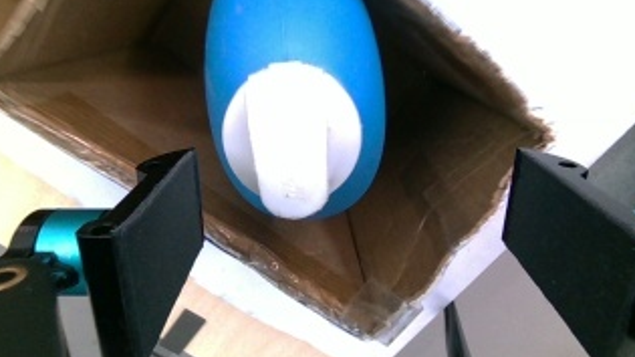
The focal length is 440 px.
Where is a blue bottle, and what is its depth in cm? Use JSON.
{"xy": [293, 77], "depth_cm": 9.8}
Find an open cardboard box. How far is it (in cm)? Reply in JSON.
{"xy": [91, 37], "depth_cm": 17.8}
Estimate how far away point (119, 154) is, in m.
0.141
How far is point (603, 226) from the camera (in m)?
0.073
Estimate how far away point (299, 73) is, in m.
0.100
